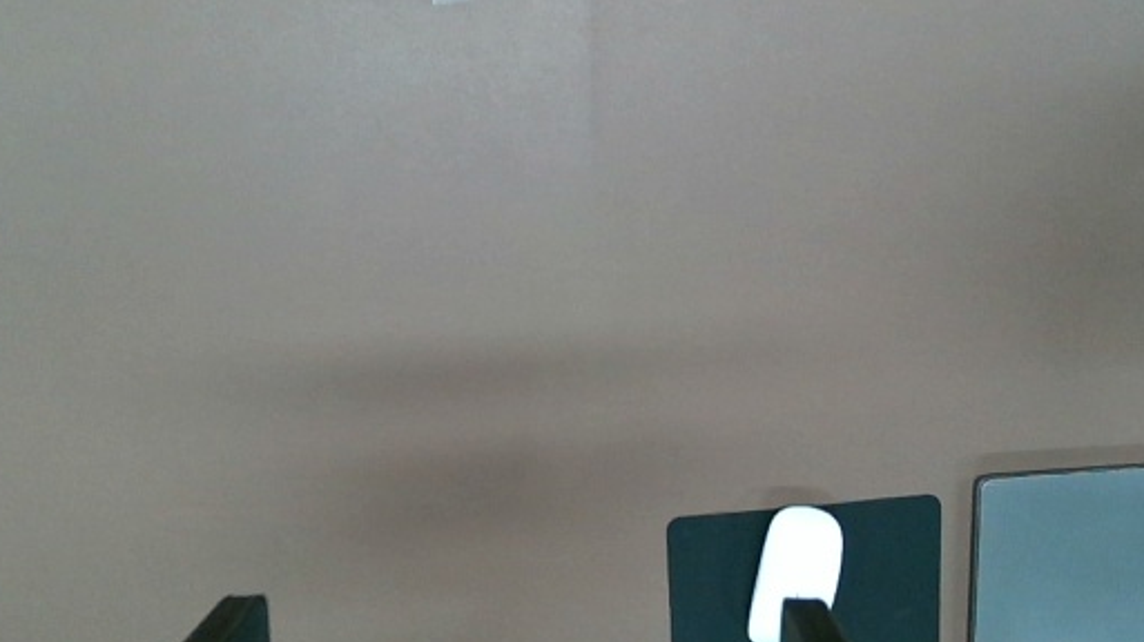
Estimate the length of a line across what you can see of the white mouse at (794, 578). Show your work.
Physical span ≈ 5.9 cm
Edge pixels: (758, 570), (834, 588)
Span in pixels = √((834 − 758)² + (588 − 570)²) = 78 px
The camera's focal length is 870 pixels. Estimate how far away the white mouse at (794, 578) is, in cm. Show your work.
Depth = focal length × physical span ÷ span in pixels = 870 × 5.9 ÷ 78 = 65.8 cm
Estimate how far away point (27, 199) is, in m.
0.57
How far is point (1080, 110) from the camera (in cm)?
60.6
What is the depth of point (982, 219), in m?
0.61
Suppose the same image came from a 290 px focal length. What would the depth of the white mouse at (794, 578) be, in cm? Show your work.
Depth = focal length × physical span ÷ span in pixels = 290 × 5.9 ÷ 78 = 21.9 cm
